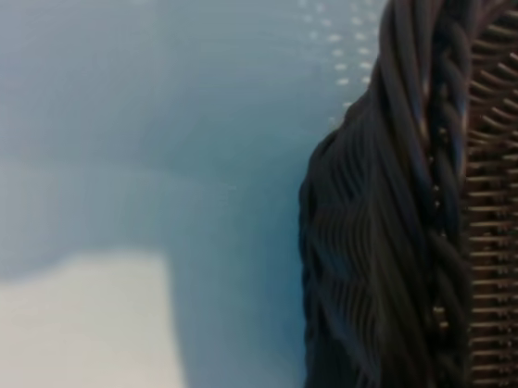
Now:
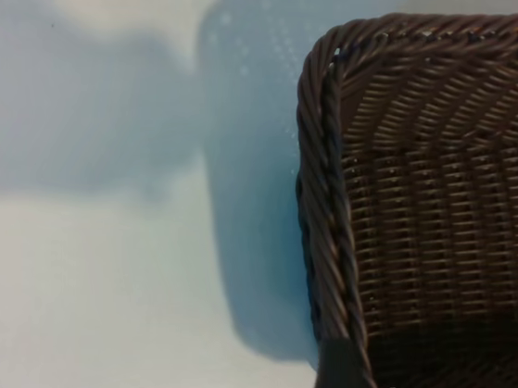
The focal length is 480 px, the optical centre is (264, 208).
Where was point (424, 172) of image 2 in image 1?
out of view
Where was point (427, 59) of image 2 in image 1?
out of view
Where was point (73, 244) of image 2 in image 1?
out of view
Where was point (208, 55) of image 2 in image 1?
out of view
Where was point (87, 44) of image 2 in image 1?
out of view
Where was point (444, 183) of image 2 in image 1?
out of view
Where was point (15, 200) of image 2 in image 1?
out of view
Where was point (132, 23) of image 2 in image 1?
out of view
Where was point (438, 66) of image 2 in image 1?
out of view
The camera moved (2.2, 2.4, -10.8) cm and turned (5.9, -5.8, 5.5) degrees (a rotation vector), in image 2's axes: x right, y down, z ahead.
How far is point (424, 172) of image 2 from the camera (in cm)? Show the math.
Same point in image 1: out of view, so can't triangulate
Depth ≈ 23.2 cm
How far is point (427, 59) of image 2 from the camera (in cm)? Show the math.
Same point in image 1: out of view, so can't triangulate
Depth ≈ 17.8 cm
